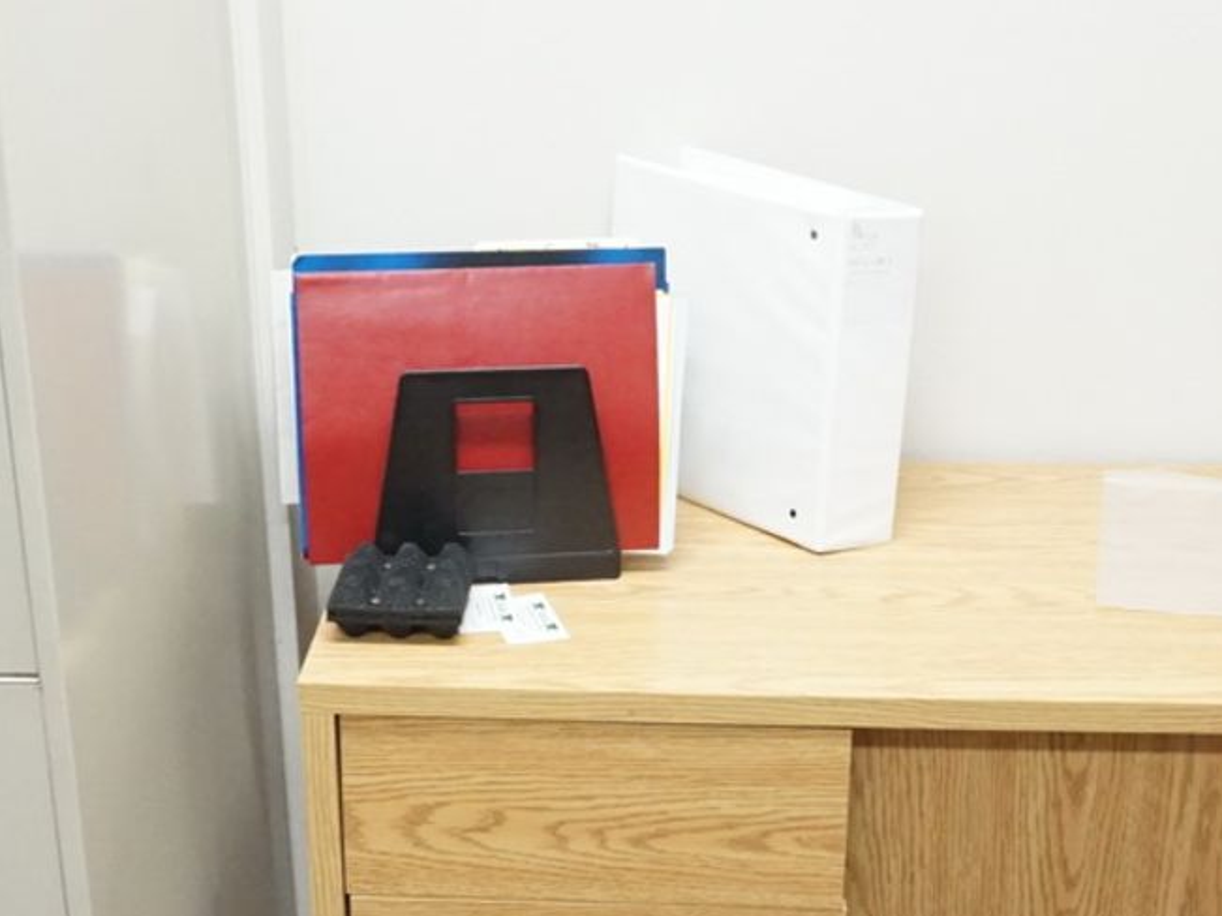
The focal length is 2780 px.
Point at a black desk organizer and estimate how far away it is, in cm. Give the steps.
Pixel: (483, 503)
Opposite edges: (338, 627), (597, 404)
Size in the image = sqrt((597 - 338)^2 + (627 - 404)^2) = 342 px
Real size ≈ 26.3 cm
Distance = focal length * real size / size in the image = 2780 * 26.3 / 342 = 213.8 cm
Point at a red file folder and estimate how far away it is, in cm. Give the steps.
Pixel: (472, 338)
Opposite edges: (303, 396), (659, 350)
Size in the image = sqrt((659 - 303)^2 + (396 - 350)^2) = 359 px
Real size ≈ 27.5 cm
Distance = focal length * real size / size in the image = 2780 * 27.5 / 359 = 213.0 cm
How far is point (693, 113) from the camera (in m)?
2.34
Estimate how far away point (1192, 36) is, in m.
2.30
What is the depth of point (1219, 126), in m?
2.32
